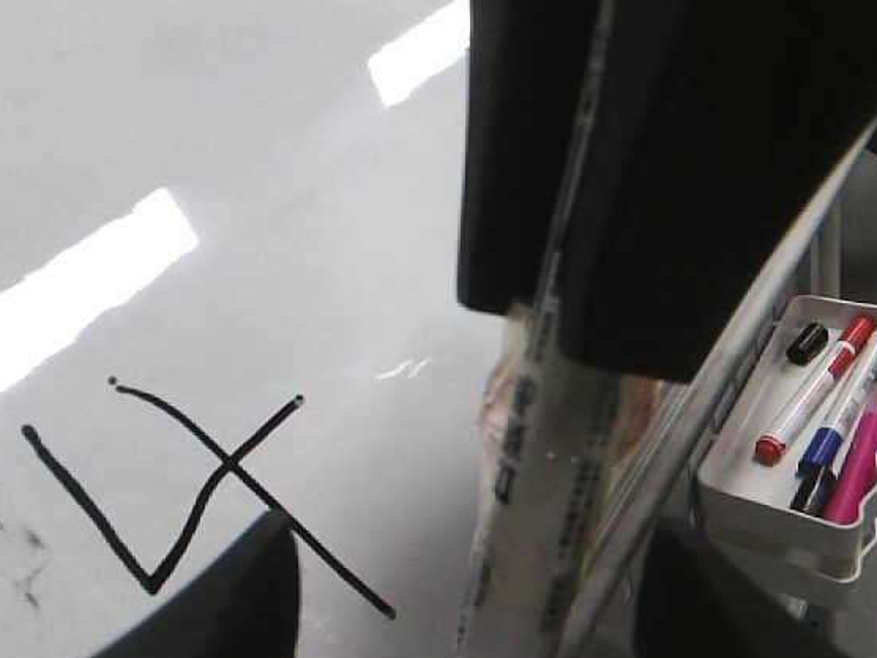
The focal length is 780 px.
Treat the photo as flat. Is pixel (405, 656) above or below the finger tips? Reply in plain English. In the photo, pixel (405, 656) is below the finger tips.
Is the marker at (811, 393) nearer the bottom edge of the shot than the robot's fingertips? No.
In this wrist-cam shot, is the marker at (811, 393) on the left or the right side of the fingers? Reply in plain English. With the gripper as reference, the marker at (811, 393) sits to the right.
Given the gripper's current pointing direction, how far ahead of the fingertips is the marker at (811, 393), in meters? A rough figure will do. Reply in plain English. Projected onto the approach axis, the distance from the fingertips to the marker at (811, 393) comes to 0.34 m.
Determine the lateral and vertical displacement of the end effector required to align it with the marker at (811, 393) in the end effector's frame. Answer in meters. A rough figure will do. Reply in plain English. The in-plane displacement from the gripper axis to the marker at (811, 393) amounts to 0.22 m right and 0.13 m down.
